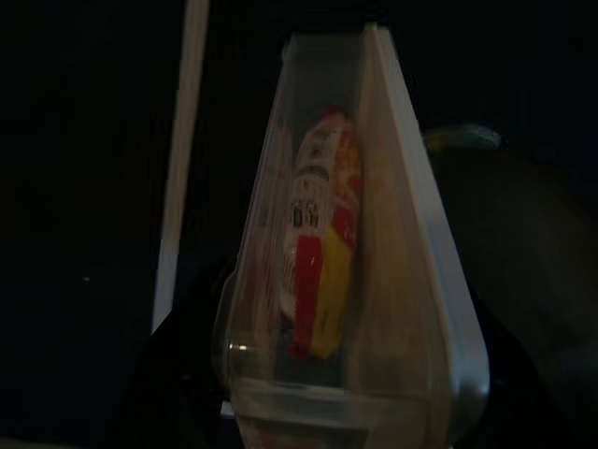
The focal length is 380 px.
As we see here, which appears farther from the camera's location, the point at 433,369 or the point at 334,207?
the point at 334,207

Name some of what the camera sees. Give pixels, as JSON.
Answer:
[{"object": "clear plastic container", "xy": [375, 281]}]

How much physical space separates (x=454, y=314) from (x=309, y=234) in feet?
0.162

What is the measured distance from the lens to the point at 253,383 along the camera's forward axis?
7.5 cm

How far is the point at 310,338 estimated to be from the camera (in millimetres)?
88

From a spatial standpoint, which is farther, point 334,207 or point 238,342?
point 334,207

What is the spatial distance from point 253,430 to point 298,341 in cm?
2.0

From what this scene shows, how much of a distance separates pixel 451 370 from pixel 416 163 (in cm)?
6.3

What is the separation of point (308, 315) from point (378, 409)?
0.087 ft

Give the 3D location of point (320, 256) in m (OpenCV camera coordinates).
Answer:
(0.005, 0.009, 0.105)

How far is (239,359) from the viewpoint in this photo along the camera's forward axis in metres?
0.074

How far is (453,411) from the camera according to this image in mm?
64

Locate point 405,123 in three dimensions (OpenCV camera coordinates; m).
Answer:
(0.035, -0.033, 0.128)

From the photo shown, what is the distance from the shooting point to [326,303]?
97mm

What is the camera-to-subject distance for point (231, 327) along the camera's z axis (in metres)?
0.077

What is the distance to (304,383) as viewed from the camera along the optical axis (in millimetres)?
79

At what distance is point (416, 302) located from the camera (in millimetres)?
79
